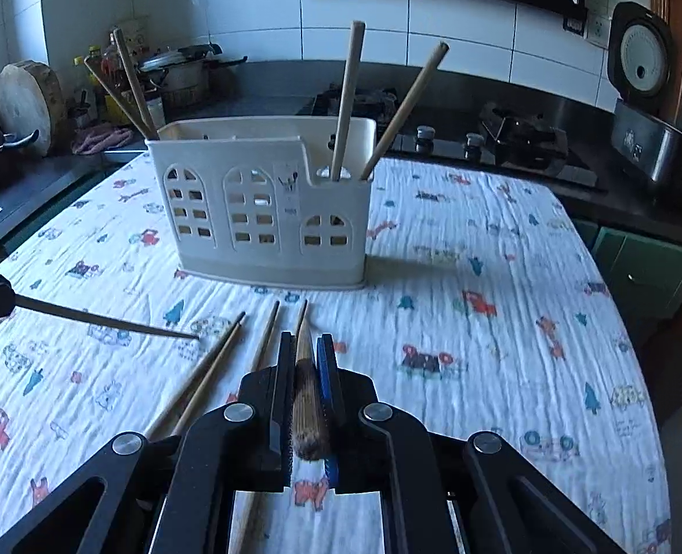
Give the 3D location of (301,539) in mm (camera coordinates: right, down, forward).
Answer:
(-18, 155, 167)

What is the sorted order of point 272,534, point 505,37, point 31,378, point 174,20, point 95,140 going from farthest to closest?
point 174,20, point 505,37, point 95,140, point 31,378, point 272,534

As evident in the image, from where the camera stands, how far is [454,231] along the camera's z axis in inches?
16.53

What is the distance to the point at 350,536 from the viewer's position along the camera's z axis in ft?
0.558

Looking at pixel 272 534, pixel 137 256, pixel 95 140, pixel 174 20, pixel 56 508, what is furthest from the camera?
pixel 174 20

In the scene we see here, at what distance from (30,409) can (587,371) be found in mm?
484

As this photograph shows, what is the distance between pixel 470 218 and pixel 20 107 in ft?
3.593

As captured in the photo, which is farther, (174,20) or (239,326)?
(174,20)

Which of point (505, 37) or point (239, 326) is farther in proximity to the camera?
point (505, 37)

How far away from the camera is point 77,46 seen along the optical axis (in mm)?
705

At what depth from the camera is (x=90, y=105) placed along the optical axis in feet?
2.345

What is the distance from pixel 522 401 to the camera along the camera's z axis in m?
0.243

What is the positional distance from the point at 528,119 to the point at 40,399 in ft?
3.559

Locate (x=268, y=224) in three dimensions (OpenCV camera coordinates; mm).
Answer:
(-60, -44, 293)

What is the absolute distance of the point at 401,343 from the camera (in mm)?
288

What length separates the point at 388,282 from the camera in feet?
1.131

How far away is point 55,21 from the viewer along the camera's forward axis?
1.914 feet

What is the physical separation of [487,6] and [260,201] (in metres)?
1.004

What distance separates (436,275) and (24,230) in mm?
771

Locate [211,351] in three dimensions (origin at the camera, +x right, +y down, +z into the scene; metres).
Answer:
(-0.101, 0.061, 0.267)

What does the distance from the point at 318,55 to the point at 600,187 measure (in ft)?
2.899

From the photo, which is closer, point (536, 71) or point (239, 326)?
point (239, 326)

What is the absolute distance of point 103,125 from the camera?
735 millimetres
